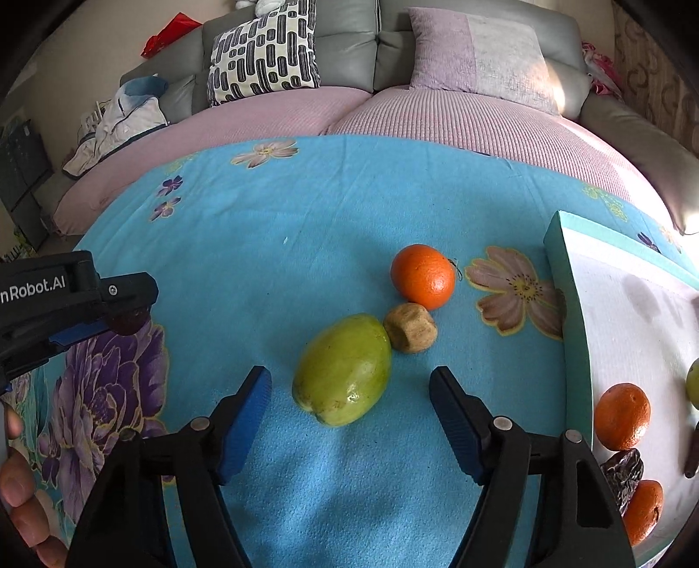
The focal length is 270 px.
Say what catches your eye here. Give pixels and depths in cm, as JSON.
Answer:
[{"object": "orange", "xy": [423, 276], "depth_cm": 12.5}, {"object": "small brown fruit", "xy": [411, 328], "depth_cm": 11.7}, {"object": "green mango", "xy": [343, 372], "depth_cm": 9.6}, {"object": "date", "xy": [128, 322], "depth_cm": 11.0}, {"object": "teal-rimmed white tray", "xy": [568, 315], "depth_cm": 11.1}]

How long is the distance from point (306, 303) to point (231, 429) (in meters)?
0.09

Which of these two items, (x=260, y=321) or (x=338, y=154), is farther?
(x=338, y=154)

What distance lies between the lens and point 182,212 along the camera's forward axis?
0.23 metres

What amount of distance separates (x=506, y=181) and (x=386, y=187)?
4.89 inches

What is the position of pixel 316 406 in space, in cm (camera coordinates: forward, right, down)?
(9.4, -1.2, 4.0)

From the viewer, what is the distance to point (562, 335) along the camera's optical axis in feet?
0.40

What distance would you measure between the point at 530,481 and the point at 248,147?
0.43m

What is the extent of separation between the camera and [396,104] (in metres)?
0.40

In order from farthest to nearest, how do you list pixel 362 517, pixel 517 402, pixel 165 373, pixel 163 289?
pixel 163 289
pixel 165 373
pixel 517 402
pixel 362 517

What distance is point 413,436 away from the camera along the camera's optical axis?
0.10m

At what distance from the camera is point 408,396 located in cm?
11.5

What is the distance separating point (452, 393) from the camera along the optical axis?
0.282 ft

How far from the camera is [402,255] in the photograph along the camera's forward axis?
0.13 meters

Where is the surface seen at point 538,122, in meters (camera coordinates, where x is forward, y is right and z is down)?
(0.322, 0.357, -0.333)

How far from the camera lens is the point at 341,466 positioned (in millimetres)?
99

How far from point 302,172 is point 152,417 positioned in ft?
0.80

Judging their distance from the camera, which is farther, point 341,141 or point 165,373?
point 341,141
